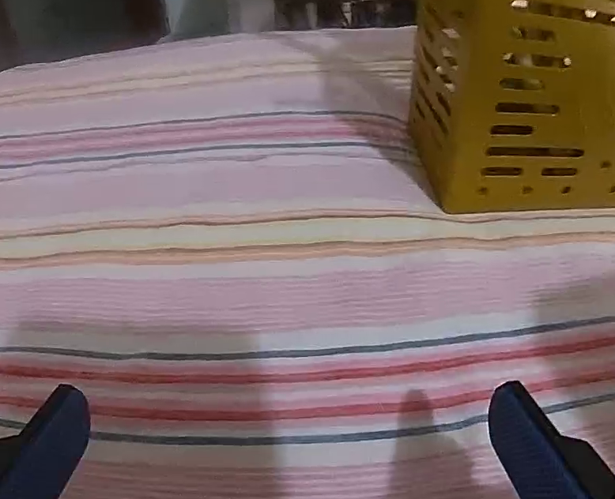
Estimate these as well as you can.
camera depth of the spot at pixel [333, 431] = 0.141 metres
depth reading for the spot at pixel [281, 286] = 0.179 metres
measured depth of the spot at pixel [5, 182] = 0.225 metres
